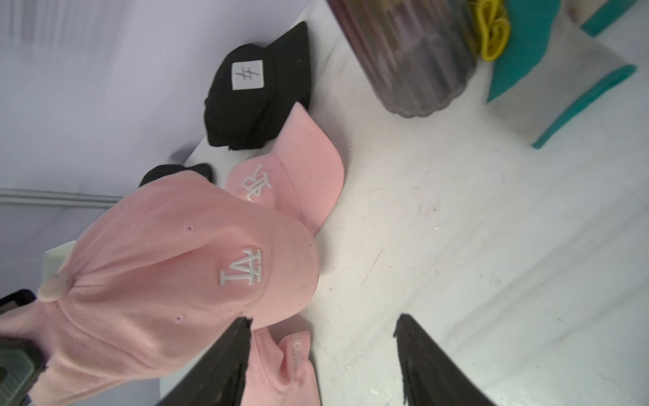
1. From where the camera stands, is the surface at 402,209 or the surface at 380,36 closer? Format: JSON
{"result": "surface at 380,36"}
2. Find the real distance, not the image one, between the surface at 303,326 and the surface at 284,242. Measure in cm. Format: JSON
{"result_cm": 16.6}
3. Compute the depth of the surface at 303,326 in camera coordinates. Measure in cm. Format: JSON
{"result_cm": 34.0}
